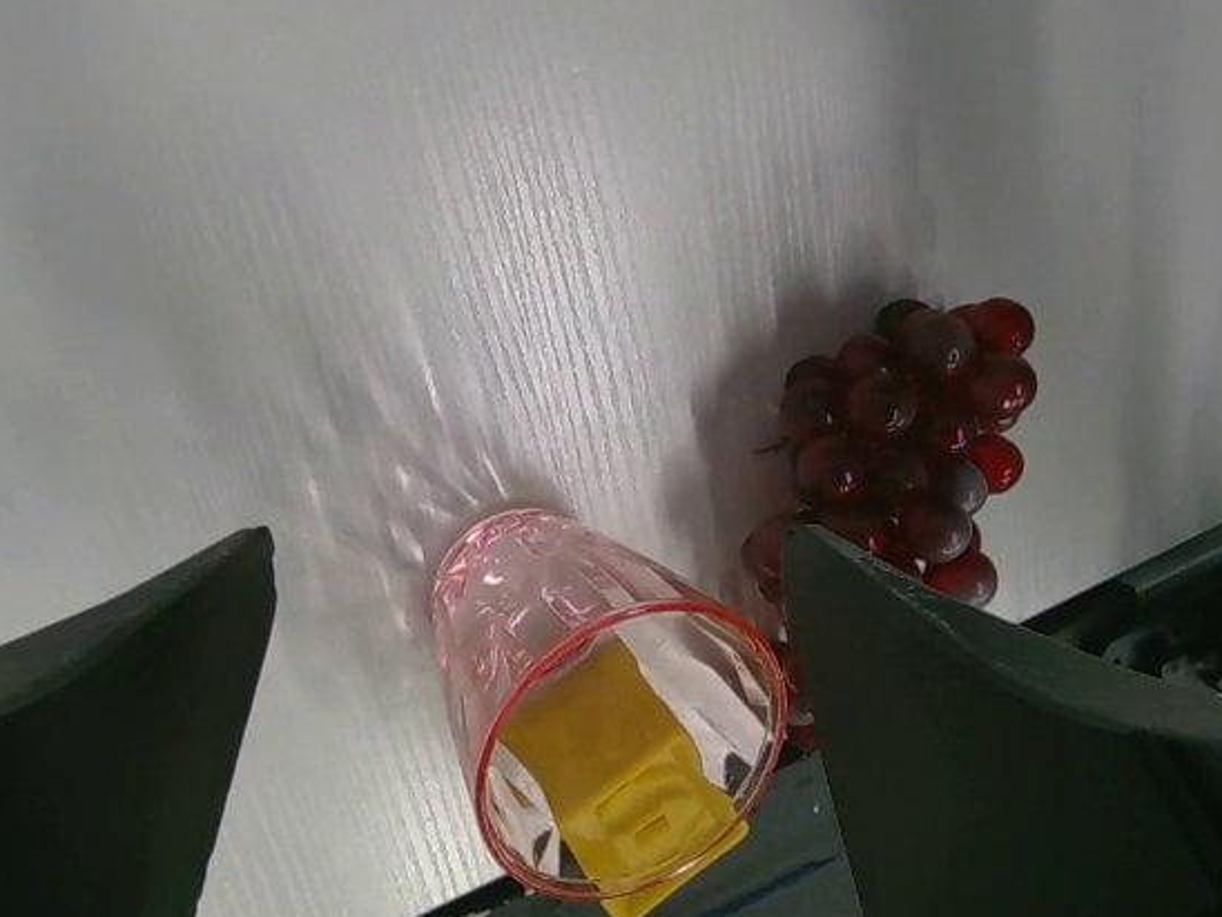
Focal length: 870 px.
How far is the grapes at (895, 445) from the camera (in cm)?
29.1
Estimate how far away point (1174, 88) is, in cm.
32.8
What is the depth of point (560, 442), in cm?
28.3
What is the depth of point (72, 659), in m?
0.091
